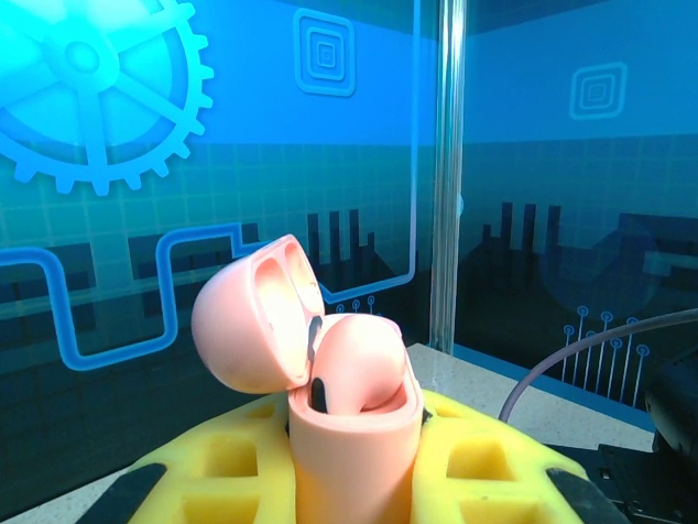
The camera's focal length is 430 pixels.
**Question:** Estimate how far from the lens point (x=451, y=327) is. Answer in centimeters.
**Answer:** 90.5 cm.

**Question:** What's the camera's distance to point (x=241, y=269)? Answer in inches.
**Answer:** 2.5 in.

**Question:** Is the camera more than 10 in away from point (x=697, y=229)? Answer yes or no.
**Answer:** Yes.

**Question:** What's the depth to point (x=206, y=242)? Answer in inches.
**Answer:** 22.6 in.

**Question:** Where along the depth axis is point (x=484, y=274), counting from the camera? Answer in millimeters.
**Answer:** 838 mm.

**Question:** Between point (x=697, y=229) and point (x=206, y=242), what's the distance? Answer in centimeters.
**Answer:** 66.2 cm.

